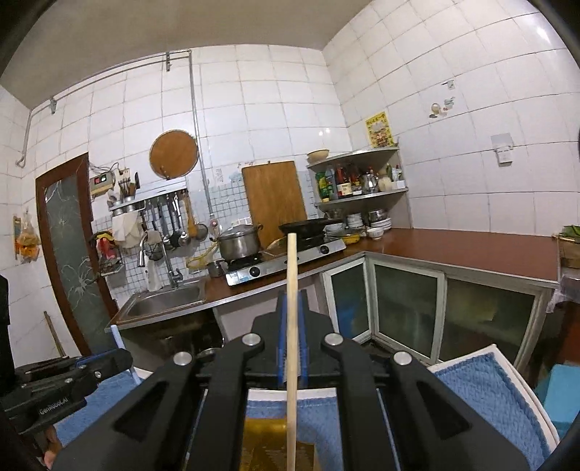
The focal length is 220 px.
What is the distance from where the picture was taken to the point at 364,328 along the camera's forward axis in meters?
1.378

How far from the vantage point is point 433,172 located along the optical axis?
49.61 inches

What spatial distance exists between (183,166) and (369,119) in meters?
1.537

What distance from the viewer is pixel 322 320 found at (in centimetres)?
9.2

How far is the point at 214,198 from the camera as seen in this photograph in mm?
1496

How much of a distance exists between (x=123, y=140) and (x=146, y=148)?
22.4 centimetres

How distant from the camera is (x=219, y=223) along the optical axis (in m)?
1.518

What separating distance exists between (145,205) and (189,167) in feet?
1.315

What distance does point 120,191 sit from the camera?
1.165 m

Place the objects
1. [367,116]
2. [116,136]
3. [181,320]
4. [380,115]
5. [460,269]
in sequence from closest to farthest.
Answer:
[460,269] < [181,320] < [116,136] < [380,115] < [367,116]

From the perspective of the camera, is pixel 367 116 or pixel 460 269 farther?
pixel 367 116

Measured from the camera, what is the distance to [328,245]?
1.287 meters

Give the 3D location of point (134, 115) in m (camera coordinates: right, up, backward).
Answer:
(-1.187, 0.936, -1.195)

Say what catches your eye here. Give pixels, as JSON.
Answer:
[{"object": "wooden chopstick", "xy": [291, 326]}]

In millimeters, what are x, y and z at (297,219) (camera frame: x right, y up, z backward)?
(53, 144, -1729)

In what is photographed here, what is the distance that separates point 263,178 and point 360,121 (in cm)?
103.0

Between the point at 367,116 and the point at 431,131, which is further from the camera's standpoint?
the point at 367,116

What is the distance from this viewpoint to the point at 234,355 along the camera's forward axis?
0.220 feet
